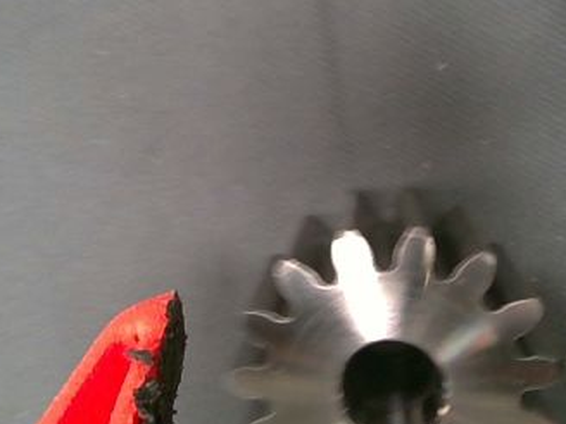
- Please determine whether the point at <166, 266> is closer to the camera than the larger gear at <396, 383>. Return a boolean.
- false
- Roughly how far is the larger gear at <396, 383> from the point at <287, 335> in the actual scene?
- 20 mm
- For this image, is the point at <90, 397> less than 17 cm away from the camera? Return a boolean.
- true
